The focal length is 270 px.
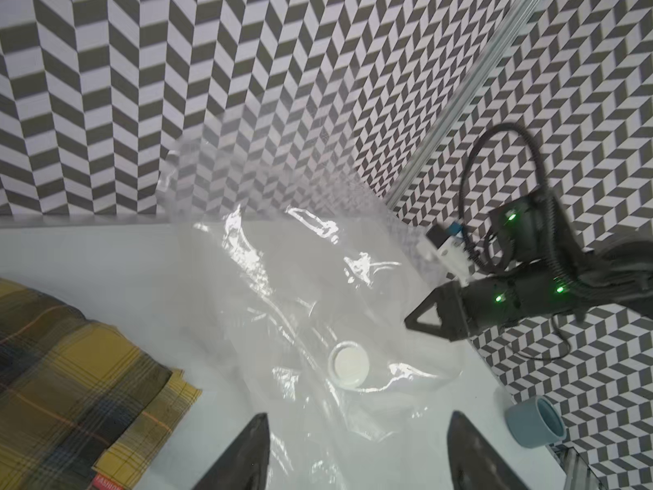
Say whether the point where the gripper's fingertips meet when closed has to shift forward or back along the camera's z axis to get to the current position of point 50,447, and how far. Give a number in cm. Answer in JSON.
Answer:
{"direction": "forward", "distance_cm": 12.0}

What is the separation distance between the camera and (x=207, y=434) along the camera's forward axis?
0.995ft

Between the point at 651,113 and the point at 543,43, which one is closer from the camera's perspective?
the point at 651,113

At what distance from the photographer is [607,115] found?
19.12 inches

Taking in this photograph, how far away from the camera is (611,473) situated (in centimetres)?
52.4

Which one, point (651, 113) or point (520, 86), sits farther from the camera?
point (520, 86)

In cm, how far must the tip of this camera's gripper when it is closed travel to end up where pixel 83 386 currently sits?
27.0

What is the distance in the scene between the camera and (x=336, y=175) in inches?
24.73

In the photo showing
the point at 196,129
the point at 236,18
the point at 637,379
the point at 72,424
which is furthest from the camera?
the point at 637,379

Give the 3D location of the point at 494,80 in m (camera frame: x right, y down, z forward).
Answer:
(0.377, -0.346, 0.615)

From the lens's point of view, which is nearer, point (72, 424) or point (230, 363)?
point (72, 424)

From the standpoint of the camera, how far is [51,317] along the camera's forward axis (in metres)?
0.260

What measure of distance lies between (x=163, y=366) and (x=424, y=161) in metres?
0.712

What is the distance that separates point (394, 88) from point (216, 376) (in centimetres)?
55.7

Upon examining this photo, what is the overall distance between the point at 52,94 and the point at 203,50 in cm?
15.9

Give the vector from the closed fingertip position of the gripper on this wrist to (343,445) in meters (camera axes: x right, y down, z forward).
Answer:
(0.021, 0.204, 0.273)

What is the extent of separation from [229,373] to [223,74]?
1.192ft

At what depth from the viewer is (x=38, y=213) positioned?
35.8 cm

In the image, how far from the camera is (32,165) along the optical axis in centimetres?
32.5

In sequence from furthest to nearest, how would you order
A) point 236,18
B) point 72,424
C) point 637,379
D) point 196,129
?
point 637,379 > point 196,129 > point 236,18 > point 72,424

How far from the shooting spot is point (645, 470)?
49.3cm

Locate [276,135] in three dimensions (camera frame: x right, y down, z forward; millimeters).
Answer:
(-84, -173, 473)

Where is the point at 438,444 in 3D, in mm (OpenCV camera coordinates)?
(184, 306, 436)

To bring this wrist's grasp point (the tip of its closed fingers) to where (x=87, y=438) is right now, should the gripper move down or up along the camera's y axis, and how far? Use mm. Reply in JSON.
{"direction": "down", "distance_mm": 96}

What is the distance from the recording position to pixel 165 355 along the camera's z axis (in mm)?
335

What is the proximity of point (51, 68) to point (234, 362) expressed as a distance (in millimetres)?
353

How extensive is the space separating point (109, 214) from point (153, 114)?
158 millimetres
